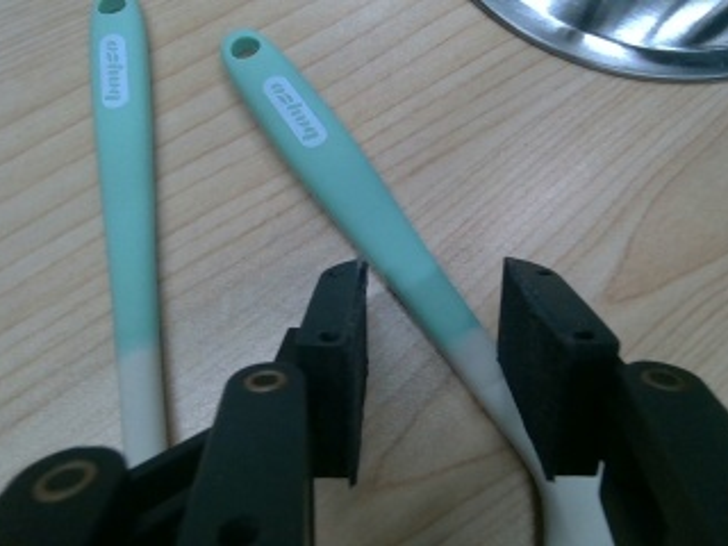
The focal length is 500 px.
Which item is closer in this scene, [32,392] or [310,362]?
[310,362]

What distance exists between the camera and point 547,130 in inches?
5.26

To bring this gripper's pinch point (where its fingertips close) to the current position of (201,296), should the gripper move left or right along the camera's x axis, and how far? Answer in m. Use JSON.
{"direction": "left", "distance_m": 0.054}

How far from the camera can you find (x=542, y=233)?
124 millimetres

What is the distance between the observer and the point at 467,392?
112mm

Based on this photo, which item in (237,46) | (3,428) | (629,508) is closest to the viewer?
(629,508)

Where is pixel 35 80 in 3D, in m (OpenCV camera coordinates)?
(-0.092, -0.054, 0.142)

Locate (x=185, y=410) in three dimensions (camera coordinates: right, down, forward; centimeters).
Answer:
(-4.0, 3.1, 11.3)

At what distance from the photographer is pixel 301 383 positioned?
6.8 cm

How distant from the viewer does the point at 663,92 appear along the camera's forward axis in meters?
0.137

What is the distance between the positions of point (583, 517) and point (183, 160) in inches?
5.04

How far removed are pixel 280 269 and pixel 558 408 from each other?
74mm

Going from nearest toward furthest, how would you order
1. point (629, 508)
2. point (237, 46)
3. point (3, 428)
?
point (629, 508)
point (3, 428)
point (237, 46)

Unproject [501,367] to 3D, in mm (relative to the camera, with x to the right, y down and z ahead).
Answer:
(31, 21, 110)

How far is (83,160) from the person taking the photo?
5.27 inches

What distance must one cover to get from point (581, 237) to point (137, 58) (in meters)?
0.127

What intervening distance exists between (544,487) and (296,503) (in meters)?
0.075

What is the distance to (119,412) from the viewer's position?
11.3 cm

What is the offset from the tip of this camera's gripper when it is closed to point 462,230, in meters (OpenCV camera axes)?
(0.011, -0.018, 0.012)

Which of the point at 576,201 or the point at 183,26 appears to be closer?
the point at 576,201

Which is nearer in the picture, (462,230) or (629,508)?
(629,508)

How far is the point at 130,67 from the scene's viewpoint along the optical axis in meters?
0.134

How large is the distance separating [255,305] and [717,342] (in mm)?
111

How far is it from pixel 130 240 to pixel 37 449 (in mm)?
50

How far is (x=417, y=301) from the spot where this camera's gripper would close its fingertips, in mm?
3

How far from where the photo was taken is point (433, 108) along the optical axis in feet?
0.448

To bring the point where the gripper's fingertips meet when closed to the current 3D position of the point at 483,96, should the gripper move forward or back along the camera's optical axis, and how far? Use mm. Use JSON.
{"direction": "forward", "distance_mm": 25}
